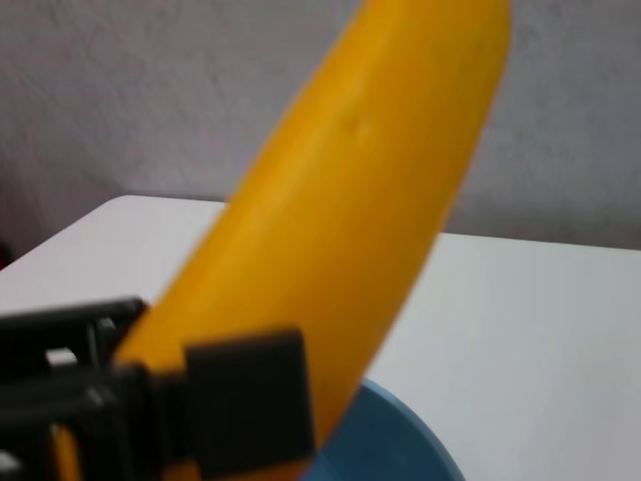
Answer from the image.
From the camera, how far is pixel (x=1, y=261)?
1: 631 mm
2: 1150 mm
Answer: 2: 1150 mm
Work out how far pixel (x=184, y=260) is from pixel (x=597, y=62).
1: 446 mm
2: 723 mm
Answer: 1: 446 mm
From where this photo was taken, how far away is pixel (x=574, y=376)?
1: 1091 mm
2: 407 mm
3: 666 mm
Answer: 2: 407 mm
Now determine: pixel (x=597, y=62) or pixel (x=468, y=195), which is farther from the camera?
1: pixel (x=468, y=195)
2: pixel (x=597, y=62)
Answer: 1: pixel (x=468, y=195)
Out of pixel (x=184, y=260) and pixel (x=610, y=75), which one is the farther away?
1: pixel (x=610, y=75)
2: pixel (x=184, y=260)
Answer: 2: pixel (x=184, y=260)
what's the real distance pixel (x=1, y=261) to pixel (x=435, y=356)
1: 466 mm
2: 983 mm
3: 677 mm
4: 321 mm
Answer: 2: 983 mm
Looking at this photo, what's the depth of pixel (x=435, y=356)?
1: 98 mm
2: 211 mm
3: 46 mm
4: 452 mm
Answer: 4: 452 mm
